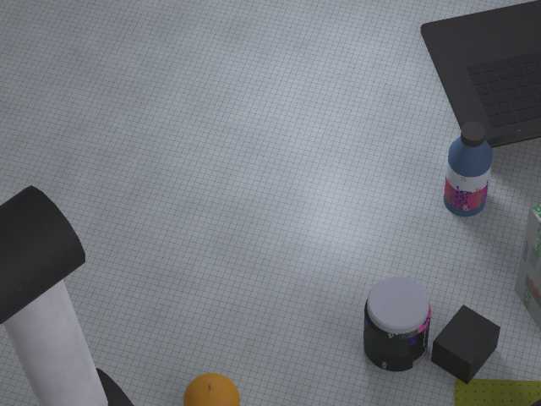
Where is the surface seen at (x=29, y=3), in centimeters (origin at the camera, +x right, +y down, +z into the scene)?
(-35.3, -29.1, 206.4)

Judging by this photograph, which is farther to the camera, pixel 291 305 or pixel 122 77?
pixel 122 77

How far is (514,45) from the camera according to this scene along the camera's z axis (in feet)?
6.459

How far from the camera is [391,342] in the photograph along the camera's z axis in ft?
5.333

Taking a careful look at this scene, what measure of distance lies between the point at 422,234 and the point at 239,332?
0.271 m

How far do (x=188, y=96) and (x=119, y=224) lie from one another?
8.99 inches

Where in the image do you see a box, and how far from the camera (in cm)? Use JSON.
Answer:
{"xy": [465, 344], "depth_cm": 164.7}

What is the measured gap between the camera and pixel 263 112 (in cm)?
192.9

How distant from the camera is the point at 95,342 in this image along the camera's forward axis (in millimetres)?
1724

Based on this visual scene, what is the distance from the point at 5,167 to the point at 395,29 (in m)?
0.582

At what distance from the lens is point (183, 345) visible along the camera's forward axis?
5.637 feet

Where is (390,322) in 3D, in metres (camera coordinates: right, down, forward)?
(0.136, 0.136, 1.609)

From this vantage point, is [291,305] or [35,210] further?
[291,305]

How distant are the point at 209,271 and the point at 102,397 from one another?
400 millimetres

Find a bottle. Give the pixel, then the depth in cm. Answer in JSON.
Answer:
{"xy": [467, 171], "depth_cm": 173.8}

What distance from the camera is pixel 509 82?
1.928m

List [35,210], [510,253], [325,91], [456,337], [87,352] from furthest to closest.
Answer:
[325,91]
[510,253]
[456,337]
[87,352]
[35,210]

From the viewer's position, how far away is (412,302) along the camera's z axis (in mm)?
1623

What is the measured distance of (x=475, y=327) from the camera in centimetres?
166.0
